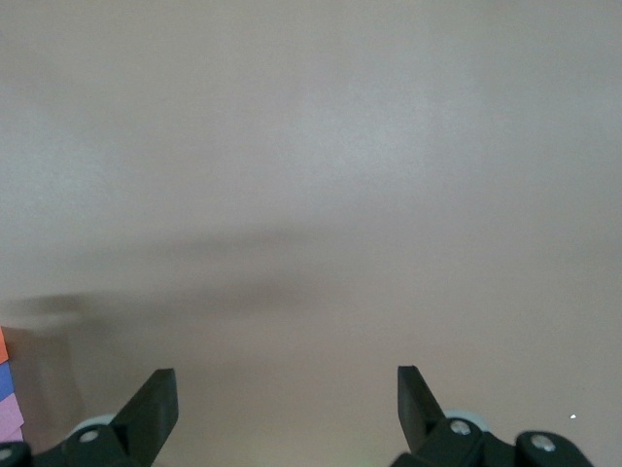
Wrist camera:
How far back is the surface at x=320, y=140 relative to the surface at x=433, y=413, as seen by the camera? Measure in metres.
0.476
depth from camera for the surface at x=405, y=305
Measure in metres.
0.634
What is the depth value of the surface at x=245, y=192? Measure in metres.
0.606
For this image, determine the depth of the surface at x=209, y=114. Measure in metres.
0.589
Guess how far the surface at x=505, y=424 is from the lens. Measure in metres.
0.669
